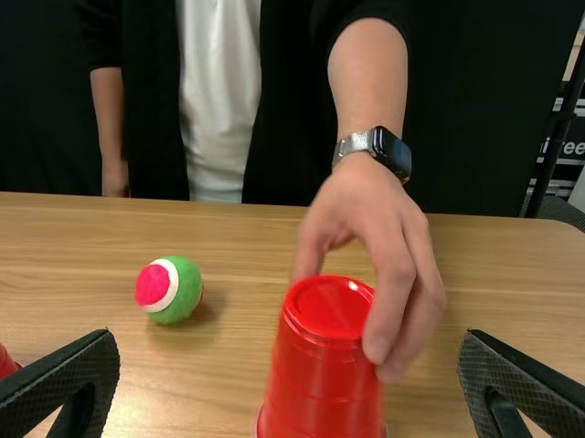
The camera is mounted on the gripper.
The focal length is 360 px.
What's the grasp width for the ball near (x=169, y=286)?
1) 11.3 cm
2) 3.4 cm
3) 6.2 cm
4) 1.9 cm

3

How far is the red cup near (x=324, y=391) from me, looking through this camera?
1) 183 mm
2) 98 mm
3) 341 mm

1

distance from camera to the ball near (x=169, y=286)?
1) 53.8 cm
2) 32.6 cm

2

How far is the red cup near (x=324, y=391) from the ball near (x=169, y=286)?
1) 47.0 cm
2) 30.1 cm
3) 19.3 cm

3

